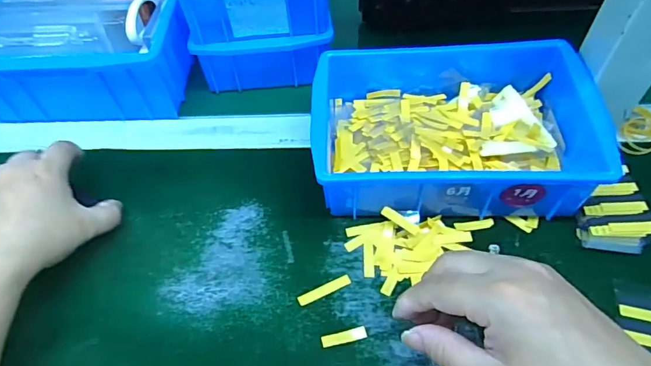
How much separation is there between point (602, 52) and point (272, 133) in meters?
0.262

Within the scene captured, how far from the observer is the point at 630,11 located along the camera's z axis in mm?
304

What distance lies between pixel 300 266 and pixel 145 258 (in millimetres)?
122

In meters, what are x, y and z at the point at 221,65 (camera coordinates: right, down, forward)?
(-0.099, -0.111, 0.426)

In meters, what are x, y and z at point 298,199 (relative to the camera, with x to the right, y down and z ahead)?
(-0.023, 0.013, 0.381)

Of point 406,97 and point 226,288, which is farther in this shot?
point 406,97

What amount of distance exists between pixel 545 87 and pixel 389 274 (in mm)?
207

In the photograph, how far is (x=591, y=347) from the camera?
21.3 cm

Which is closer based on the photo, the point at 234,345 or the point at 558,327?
the point at 558,327

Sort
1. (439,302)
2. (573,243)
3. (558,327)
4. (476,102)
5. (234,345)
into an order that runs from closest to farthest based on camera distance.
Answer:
(558,327)
(439,302)
(234,345)
(573,243)
(476,102)

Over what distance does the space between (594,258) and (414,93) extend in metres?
0.189

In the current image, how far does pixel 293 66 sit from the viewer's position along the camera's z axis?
0.432 meters

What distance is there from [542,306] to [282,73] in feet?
1.009

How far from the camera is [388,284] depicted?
335 mm

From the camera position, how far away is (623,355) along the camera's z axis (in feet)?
0.707

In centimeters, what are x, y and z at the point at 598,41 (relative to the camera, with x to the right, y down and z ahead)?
(19.5, -10.2, 34.4)

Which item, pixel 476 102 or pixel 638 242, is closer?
pixel 638 242

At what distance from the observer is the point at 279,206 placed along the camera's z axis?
0.378m

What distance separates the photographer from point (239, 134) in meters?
0.422

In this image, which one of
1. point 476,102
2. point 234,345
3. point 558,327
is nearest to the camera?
point 558,327

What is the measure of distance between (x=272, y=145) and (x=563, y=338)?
271 millimetres

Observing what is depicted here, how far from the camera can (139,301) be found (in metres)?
0.333

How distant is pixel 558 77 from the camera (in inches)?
14.77
